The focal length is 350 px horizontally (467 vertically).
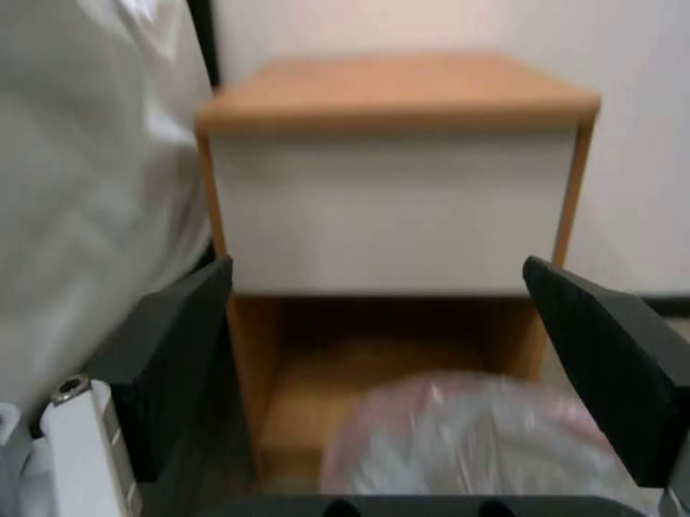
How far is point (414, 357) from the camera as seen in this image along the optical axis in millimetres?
640

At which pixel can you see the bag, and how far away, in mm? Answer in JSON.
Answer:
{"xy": [467, 437], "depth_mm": 240}

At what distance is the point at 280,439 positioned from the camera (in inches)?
21.16

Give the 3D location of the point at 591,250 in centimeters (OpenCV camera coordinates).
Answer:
(51.2, -1.2, 72.9)

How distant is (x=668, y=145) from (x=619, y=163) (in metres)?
0.080

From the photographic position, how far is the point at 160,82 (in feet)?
1.359

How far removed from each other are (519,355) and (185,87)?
0.523 m

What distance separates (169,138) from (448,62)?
38.3 cm

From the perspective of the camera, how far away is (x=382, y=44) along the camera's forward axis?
0.612 m

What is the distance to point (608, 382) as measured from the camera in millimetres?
87

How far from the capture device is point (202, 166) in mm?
369

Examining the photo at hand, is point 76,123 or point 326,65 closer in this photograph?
point 76,123

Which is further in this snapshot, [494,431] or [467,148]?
[467,148]

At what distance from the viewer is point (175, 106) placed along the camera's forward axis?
432mm

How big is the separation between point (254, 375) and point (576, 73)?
65.7 centimetres

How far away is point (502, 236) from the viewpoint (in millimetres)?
375

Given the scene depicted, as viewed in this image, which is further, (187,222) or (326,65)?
(326,65)

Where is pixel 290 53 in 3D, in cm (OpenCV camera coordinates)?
(-9.9, -27.7, 63.1)
